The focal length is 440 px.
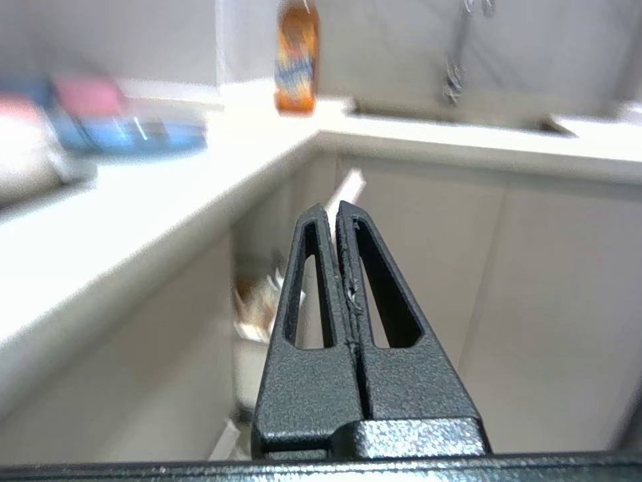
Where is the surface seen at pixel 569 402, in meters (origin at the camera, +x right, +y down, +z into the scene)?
(0.518, 0.336, 0.940)

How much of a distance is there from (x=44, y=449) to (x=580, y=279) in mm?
857

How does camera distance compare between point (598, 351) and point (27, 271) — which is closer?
point (27, 271)

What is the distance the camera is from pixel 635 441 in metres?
0.959

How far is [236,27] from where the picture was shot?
0.837 meters

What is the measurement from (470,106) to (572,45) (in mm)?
284

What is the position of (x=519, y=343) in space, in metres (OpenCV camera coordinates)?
(0.401, 0.207, 0.910)

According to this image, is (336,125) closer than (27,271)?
No

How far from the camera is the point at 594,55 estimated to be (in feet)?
3.985

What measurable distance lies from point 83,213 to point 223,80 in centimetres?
54.9

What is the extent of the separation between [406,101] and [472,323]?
0.748 m

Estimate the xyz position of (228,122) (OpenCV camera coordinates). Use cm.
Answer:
(-15.6, -19.7, 73.6)

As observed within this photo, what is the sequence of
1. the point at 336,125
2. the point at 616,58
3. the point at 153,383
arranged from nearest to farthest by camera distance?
the point at 153,383, the point at 336,125, the point at 616,58

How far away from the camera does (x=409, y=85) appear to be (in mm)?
1350

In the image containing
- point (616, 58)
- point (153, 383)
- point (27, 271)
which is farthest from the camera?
point (616, 58)

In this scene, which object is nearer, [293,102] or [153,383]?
[153,383]

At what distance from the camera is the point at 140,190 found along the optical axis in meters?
0.414

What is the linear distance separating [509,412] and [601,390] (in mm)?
183

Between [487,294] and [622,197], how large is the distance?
27.8cm

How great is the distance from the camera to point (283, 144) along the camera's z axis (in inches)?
24.90

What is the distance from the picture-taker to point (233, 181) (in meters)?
0.455

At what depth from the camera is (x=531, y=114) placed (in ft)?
4.193

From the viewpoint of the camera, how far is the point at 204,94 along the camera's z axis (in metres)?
0.840
